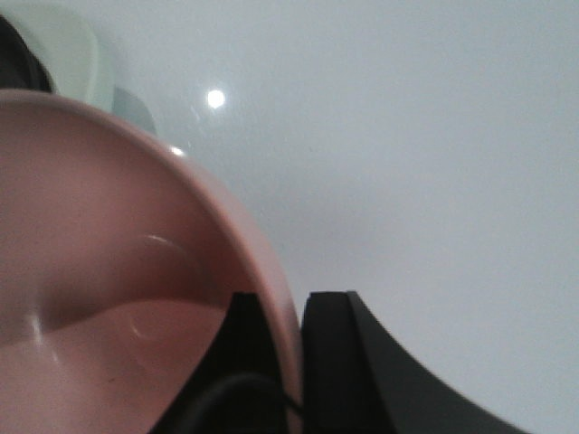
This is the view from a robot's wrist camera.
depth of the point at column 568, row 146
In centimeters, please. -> 28.4 centimeters
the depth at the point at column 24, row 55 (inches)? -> 9.2 inches
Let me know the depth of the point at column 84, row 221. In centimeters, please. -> 14.3 centimeters
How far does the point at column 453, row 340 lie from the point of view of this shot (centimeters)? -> 26.1 centimeters
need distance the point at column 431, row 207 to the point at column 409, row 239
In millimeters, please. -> 25 millimeters
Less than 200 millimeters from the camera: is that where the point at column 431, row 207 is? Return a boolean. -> false
